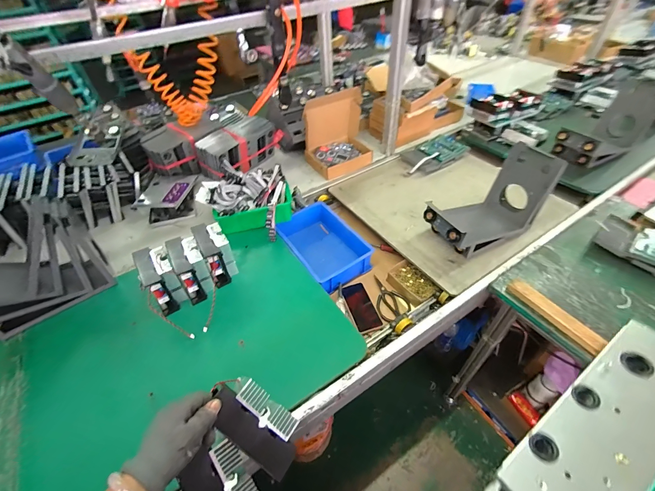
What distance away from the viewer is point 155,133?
1221 millimetres

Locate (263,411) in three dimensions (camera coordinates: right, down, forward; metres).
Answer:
(-0.086, 0.224, 0.416)

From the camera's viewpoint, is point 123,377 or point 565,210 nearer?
point 123,377

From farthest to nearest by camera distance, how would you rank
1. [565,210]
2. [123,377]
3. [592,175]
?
1. [592,175]
2. [565,210]
3. [123,377]

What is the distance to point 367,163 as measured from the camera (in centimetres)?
121.1

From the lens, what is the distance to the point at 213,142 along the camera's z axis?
115.3 centimetres

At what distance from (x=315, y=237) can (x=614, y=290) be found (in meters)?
0.816

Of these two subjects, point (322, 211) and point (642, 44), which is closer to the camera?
point (322, 211)

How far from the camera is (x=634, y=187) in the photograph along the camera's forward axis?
3.677ft

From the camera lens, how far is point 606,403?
0.330 metres

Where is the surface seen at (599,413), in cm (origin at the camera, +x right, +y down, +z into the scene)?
(28.6, 17.7, 32.4)

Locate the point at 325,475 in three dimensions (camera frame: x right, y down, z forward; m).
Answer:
(-0.007, 0.840, 1.127)

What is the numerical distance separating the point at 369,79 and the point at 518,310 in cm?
123.0

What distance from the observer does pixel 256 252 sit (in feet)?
3.096

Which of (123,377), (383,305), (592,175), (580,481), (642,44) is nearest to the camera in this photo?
(580,481)

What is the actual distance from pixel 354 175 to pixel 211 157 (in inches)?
20.75

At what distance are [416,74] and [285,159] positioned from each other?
0.593 metres

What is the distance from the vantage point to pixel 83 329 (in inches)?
29.98

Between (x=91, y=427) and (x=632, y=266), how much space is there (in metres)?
1.336

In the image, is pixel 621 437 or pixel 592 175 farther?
pixel 592 175

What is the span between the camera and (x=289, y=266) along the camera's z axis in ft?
2.972

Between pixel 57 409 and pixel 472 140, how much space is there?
157.1cm

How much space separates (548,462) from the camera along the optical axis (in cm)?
30.1
